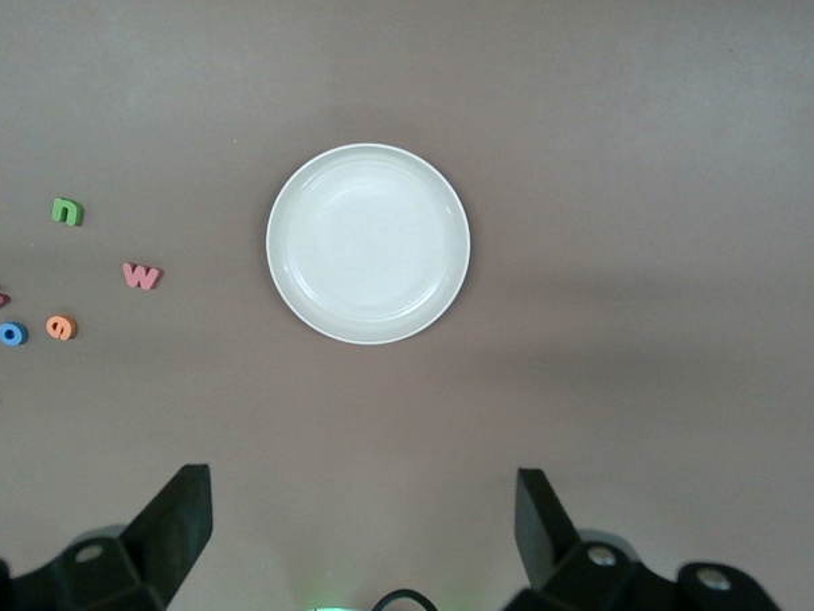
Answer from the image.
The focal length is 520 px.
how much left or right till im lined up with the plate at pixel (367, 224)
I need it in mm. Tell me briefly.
Approximately 21 mm left.
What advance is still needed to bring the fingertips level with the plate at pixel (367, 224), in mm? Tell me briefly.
That'd be 369 mm.
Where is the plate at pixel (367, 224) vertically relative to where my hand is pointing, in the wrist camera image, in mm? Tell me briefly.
Approximately 84 mm up.
